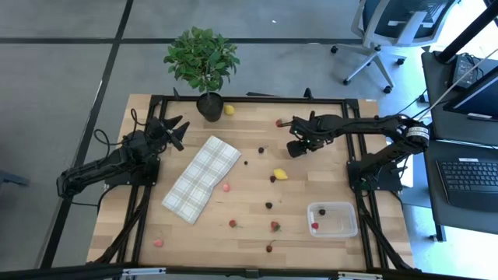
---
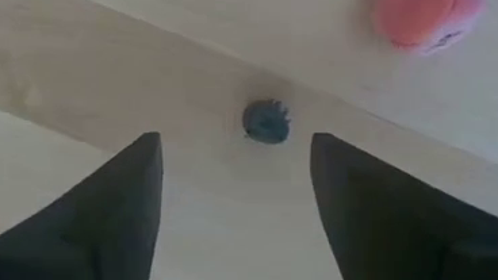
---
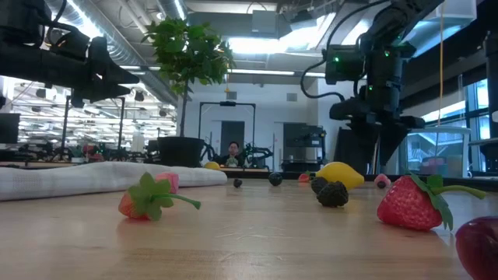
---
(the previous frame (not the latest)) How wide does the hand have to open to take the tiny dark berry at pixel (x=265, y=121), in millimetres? 16
